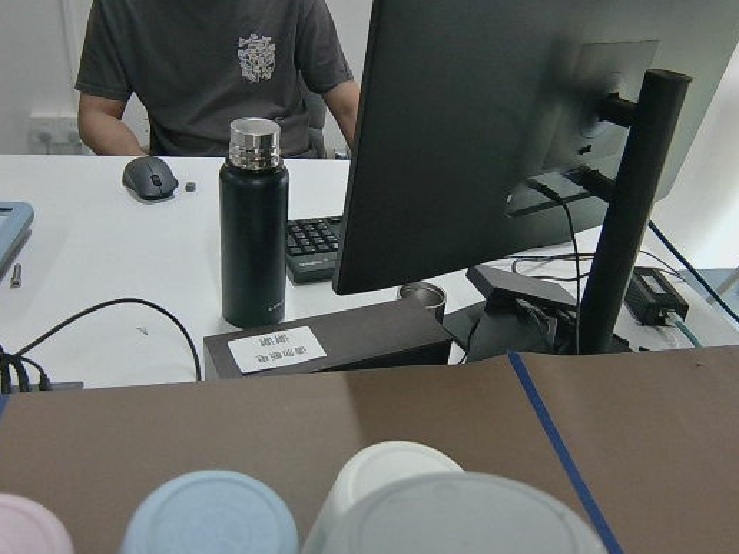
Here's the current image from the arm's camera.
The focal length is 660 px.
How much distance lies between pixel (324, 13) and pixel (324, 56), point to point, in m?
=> Approximately 0.087 meters.
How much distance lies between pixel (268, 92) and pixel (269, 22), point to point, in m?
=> Approximately 0.140 meters.
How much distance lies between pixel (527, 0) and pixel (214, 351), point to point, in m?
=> Approximately 0.397 meters.
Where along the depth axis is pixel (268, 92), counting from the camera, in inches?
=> Maybe 55.9 inches.
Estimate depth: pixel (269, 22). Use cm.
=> Pixel (269, 22) sits about 136.9 centimeters away.
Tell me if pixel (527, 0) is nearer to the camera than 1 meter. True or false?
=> true
